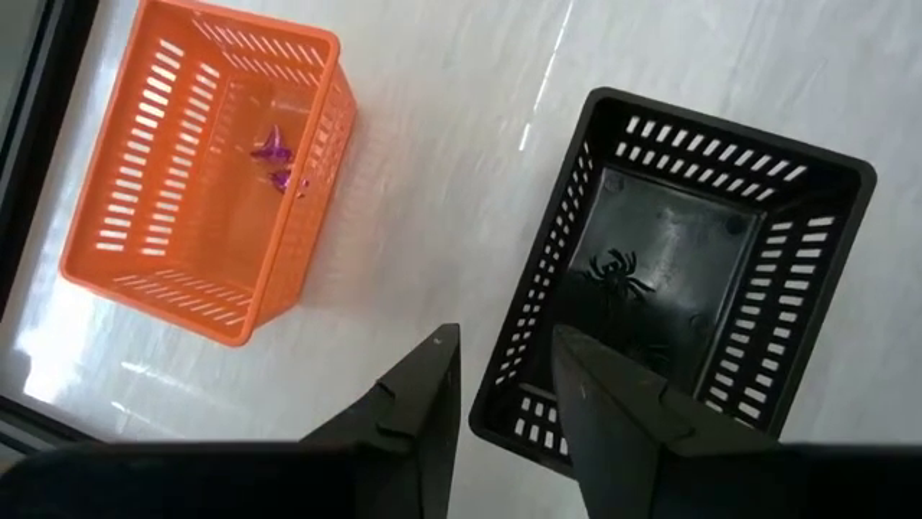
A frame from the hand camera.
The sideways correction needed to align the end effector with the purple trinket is 12.2 cm left.
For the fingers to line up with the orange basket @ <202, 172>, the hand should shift 17.1 cm left.
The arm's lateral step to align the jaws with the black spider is 7.0 cm right.
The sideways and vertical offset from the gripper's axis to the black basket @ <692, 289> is 10.3 cm right and 3.6 cm down.
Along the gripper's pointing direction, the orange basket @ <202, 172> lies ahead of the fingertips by 18.9 cm.
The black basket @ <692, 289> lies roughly 16.1 cm from the fingertips.
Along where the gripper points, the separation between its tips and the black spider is 12.7 cm.
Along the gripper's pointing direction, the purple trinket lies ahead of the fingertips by 18.0 cm.
